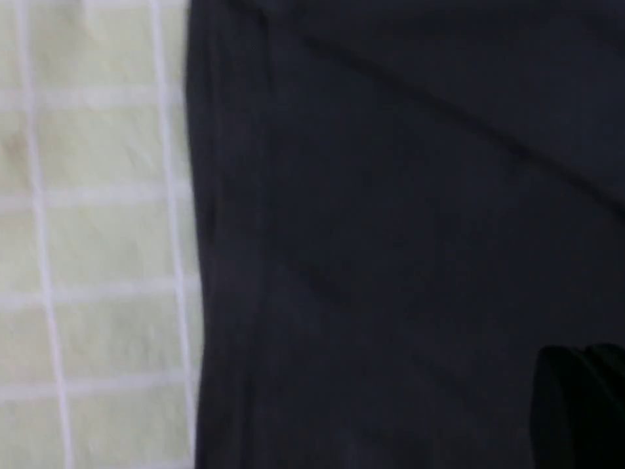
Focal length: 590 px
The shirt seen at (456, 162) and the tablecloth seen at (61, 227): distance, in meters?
0.155 m.
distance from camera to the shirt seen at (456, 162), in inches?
9.3 in.
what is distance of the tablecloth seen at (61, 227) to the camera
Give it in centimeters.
23.3 cm.
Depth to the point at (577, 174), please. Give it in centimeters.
24.4 cm.
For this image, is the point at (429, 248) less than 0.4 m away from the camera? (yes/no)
Yes.
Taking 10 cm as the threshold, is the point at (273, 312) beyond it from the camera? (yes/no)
Yes.
